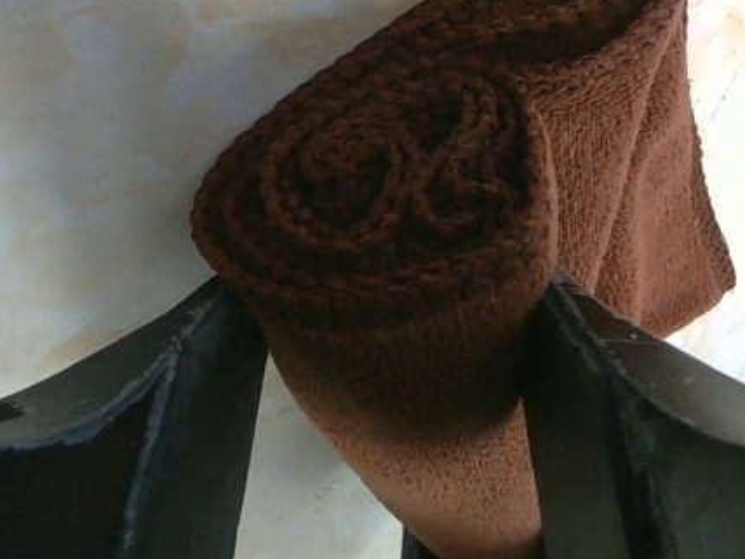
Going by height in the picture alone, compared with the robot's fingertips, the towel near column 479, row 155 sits higher.
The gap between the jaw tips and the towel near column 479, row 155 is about 4cm.
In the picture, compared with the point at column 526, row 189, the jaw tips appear lower.
